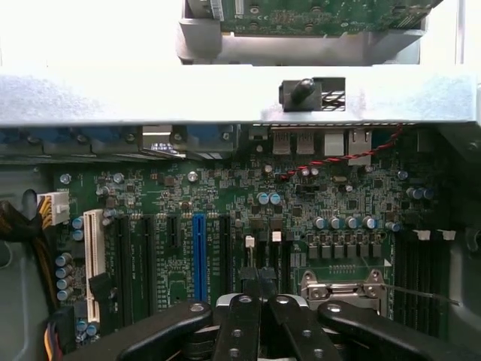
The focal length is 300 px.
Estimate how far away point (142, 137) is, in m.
0.129
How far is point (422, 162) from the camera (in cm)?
24.3
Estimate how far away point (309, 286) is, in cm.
24.0
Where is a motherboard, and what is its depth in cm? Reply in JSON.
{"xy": [174, 229], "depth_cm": 23.0}
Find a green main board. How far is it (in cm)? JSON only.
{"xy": [319, 18], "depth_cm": 20.5}
